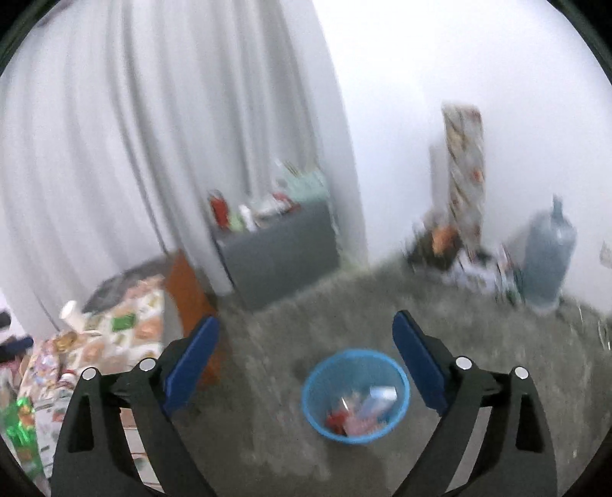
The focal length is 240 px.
Give a pixel on the bin, and its distance along the optical axis in meters. Answer 'none' if you can't see it. column 356, row 396, 0.584 m
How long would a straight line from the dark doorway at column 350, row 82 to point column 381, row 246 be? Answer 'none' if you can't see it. none
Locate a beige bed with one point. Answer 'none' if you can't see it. none
is the tabletop at column 126, row 337 closer than 0.3 m to the camera
Answer 'none' if you can't see it. No.
